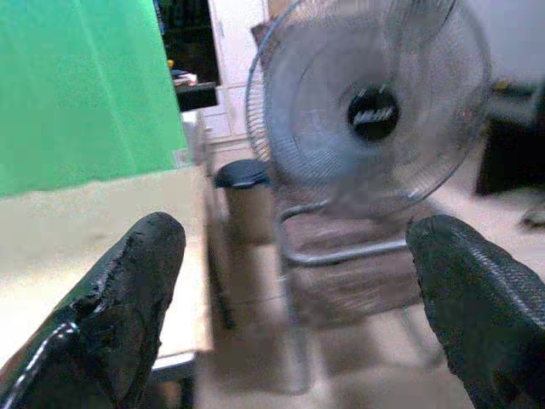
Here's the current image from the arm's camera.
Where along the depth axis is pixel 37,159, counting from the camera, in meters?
The camera is 0.510 m from pixel 37,159.

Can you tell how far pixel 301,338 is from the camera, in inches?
Close to 30.1 in.

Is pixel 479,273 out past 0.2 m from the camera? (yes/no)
No.

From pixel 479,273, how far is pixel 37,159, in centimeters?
It's about 59.6 cm.

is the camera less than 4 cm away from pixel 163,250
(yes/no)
No.

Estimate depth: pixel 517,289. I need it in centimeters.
Estimated at 6.3 cm.

